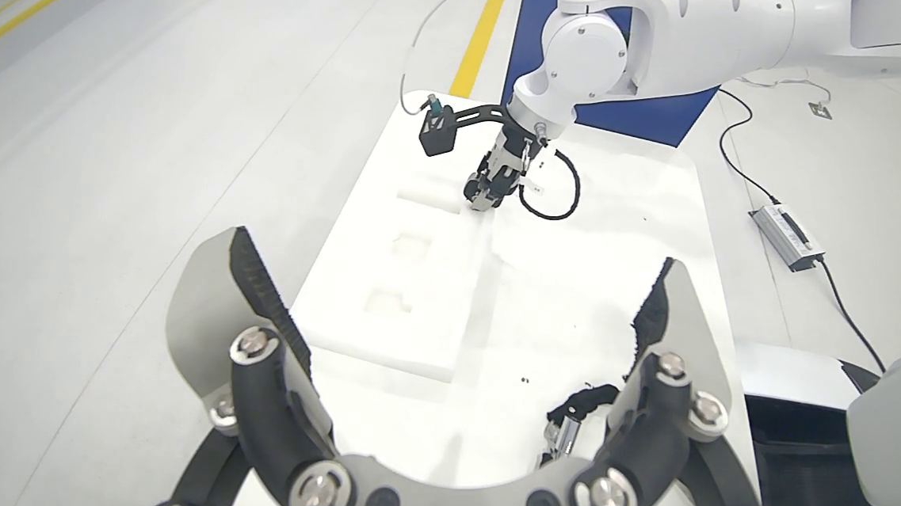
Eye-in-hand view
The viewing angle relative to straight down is 35 deg.
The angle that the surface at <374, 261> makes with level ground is 3 deg.
